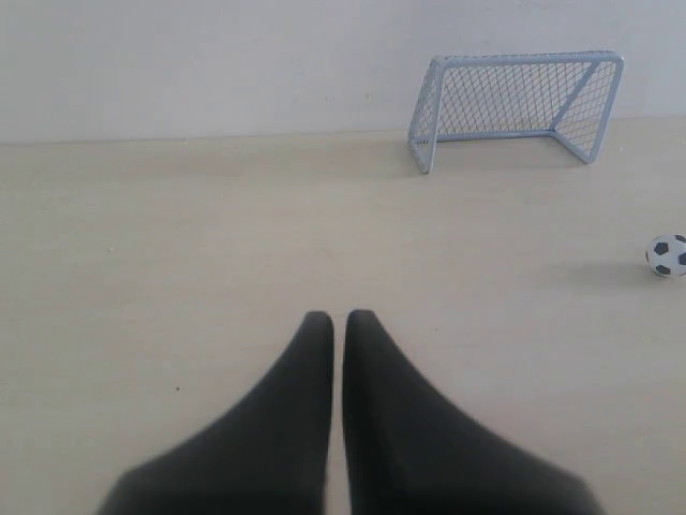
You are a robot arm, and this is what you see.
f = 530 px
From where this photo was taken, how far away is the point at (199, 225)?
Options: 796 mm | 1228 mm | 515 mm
515 mm
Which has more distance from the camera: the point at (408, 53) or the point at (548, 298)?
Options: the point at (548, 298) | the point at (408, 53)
the point at (408, 53)
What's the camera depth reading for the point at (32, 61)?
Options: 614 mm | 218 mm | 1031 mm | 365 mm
614 mm
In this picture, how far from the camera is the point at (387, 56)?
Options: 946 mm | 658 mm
658 mm
